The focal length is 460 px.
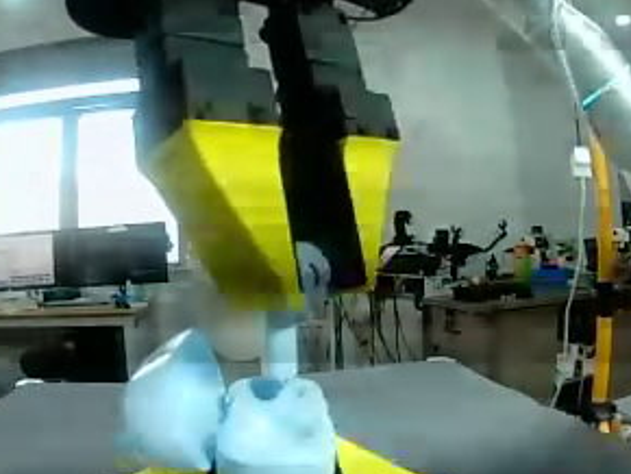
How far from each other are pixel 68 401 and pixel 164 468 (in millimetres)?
552

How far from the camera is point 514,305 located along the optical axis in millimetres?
1490

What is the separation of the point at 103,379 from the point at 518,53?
3.471 m

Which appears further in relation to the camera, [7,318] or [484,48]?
[484,48]

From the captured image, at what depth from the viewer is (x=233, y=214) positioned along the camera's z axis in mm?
82

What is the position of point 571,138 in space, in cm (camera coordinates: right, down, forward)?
(195.8, -77.5, 305.6)

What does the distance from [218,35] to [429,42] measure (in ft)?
10.700

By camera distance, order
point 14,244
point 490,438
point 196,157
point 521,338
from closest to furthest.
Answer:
point 196,157, point 490,438, point 521,338, point 14,244

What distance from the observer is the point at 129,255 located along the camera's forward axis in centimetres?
237.6

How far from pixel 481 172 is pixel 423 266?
138.7 centimetres

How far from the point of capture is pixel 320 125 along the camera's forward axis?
0.109 meters

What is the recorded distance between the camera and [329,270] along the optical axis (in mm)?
104

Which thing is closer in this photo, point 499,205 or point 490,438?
point 490,438

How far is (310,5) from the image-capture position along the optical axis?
4.78 inches

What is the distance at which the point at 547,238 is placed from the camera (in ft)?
8.179

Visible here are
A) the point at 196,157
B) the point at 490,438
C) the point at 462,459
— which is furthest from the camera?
the point at 490,438

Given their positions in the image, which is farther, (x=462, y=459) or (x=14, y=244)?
(x=14, y=244)

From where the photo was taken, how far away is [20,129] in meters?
2.653

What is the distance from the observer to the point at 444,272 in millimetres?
1919

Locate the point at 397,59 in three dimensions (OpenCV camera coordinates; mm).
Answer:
(565, -1199, 2909)

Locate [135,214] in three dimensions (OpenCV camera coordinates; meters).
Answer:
(-1.152, -0.159, 2.796)

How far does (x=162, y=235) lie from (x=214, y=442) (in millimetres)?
2483

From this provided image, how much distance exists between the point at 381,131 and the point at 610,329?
1.016 metres
